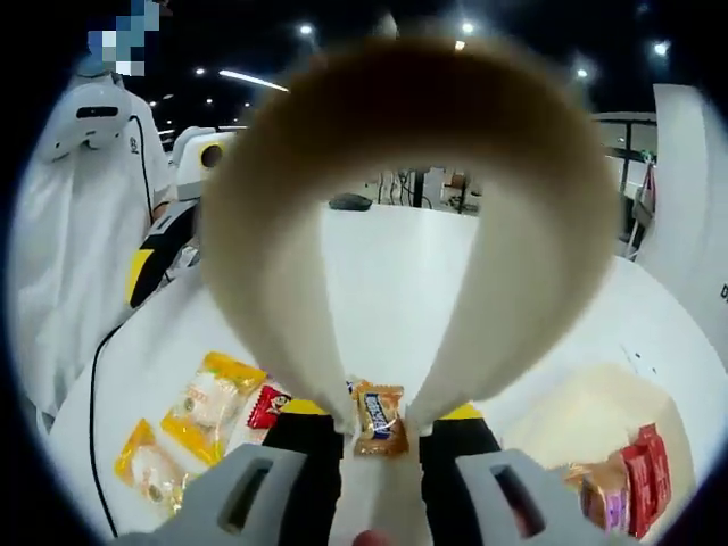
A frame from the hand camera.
Query: Is distance camera to pixel (389,437) smaller than 200 mm? Reply YES or NO.
Result: YES
Query: Along the viewing direction, how far away is pixel (195,297), in mm? Reply in plain English.
Result: From the lens, pixel (195,297) is about 204 mm away.
Query: Give me the range from the camera to pixel (367,248). Use mm. Reply in plain English.
Result: Along the camera's viewing axis, pixel (367,248) is 328 mm out.
Query: the depth at pixel (366,200), in mm? Reply in plain English.
Result: The distance between the lens and pixel (366,200) is 526 mm.
Query: Depth estimate for pixel (482,406), please. Use mm. Reply in plain English.
Result: In camera coordinates, pixel (482,406) has a depth of 127 mm.
Query: For this image, is pixel (507,437) less than 63 mm away from the camera? Reply YES or NO.
Result: NO
